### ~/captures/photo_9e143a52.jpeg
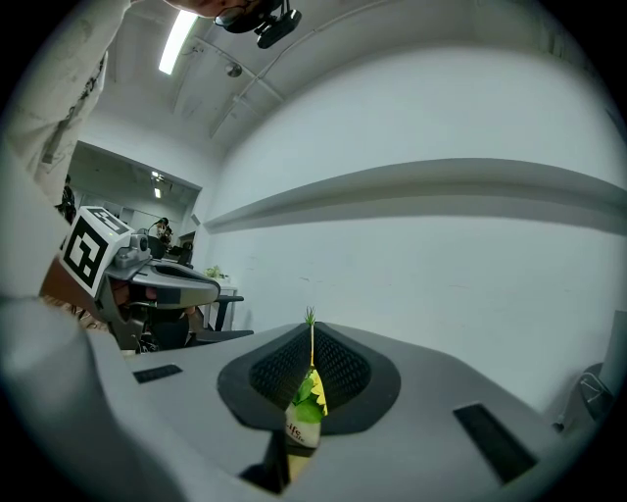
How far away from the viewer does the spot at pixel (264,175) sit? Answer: 1.127 m
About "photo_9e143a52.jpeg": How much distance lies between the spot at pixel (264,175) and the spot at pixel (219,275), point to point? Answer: 1.090 m
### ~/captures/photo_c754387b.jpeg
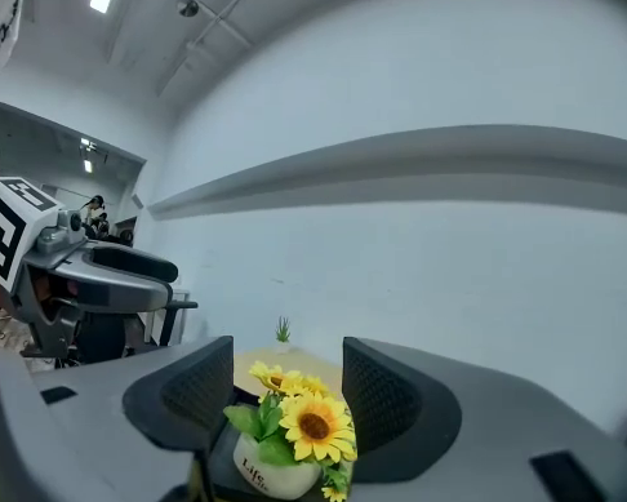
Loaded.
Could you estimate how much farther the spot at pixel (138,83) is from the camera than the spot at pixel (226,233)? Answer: 0.478 m
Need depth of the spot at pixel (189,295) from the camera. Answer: 1.248 m
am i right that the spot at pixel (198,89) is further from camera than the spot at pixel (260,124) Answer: yes
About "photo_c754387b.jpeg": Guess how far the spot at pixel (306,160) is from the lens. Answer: 0.756 m
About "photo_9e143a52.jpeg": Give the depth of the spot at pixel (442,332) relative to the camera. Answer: 0.412 m
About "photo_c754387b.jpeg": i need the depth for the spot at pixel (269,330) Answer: 0.834 m
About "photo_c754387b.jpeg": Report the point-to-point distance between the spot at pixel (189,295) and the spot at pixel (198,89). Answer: 2.764 m
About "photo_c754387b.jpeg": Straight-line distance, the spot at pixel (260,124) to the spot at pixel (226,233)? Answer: 0.676 m
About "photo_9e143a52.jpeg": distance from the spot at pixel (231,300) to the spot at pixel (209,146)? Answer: 3.130 m
